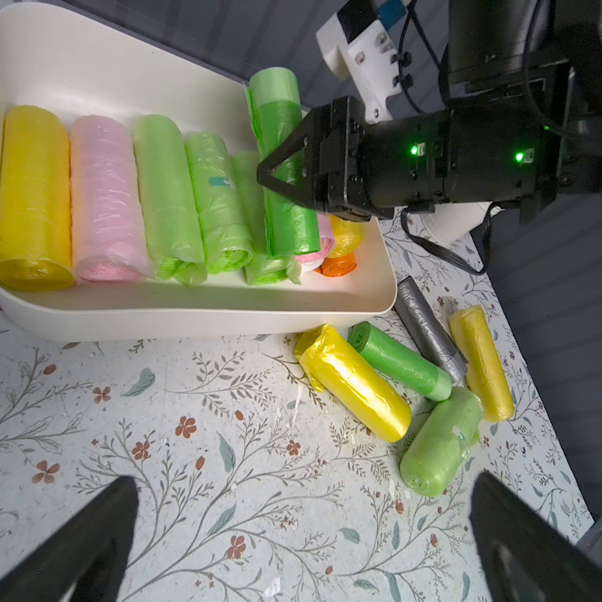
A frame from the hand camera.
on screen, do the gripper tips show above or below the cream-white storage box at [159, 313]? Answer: The gripper tips appear below the cream-white storage box at [159, 313] in the shot.
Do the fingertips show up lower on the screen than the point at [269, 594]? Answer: No.
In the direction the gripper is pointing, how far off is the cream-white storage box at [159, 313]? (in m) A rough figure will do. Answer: The axial distance from the jaws to the cream-white storage box at [159, 313] is 0.14 m.
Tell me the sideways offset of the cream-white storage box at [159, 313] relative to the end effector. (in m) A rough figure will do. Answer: Lining my fingers up with the cream-white storage box at [159, 313] takes a sideways move of 0.10 m to the left.
